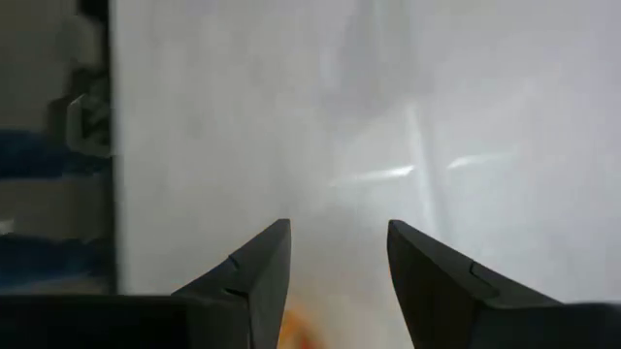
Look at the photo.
Estimate how far the point at column 145, row 206 lies from the point at column 345, row 46 in the physical scene. Use m.
about 0.233 m
How much distance separates the camera from the point at column 345, row 46? Use m.
about 0.283 m
depth of the point at column 173, row 151
Use m.
about 0.288 m
So how far away from us is the point at column 145, row 206 in this picture? Use m.
about 0.284 m
does the point at column 422, row 265 sit further than 0.11 m away from the lens
(Y/N)
N
How much is the distance from the point at column 314, row 296 to the point at column 479, row 225? Use m.
about 0.146 m
Report the depth value at the point at column 506, row 95. Use m.
about 0.262 m
What's the length of the vector from the point at column 173, row 151 to the point at column 422, row 265? Use m.
about 0.264 m
